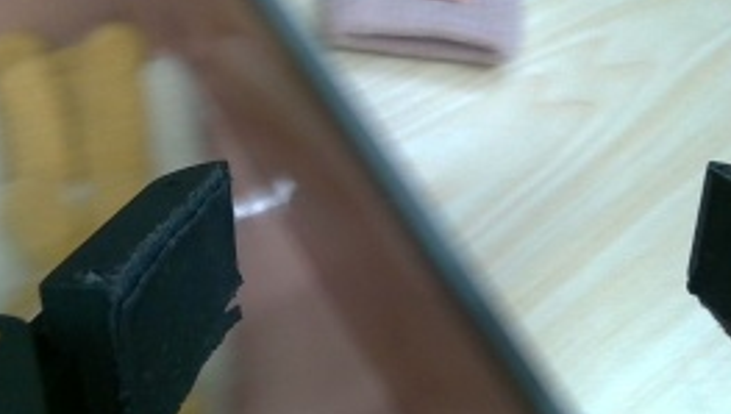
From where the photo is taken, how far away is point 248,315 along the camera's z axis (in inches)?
7.76

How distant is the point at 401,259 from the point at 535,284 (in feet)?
0.32

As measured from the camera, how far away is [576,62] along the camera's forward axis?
0.829ft

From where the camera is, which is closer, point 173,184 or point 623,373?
point 173,184

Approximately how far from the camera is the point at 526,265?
216 mm

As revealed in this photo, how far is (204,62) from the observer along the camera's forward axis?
0.653 ft

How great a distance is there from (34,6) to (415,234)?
0.485 feet

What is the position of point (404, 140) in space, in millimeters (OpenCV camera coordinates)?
(15, -25, 228)

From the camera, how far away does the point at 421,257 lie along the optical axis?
0.411ft

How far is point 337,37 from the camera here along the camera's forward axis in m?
0.23

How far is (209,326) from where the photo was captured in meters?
0.09

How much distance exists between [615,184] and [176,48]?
171 millimetres

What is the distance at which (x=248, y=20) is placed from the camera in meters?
0.15

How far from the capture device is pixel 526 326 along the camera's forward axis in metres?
0.21

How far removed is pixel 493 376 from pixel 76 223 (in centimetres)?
11.3

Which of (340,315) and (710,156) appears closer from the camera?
(340,315)

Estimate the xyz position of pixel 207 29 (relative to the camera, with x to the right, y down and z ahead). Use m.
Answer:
(-0.047, -0.053, 0.179)

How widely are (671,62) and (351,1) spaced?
0.486 ft

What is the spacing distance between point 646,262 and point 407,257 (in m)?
0.13

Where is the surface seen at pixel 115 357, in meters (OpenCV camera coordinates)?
(-0.025, 0.015, 0.065)

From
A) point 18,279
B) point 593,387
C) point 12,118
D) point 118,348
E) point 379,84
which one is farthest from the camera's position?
point 379,84

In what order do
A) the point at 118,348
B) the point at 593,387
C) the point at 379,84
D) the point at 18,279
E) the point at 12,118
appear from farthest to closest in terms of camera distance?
the point at 379,84 > the point at 593,387 > the point at 12,118 > the point at 18,279 > the point at 118,348

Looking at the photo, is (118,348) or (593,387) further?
(593,387)
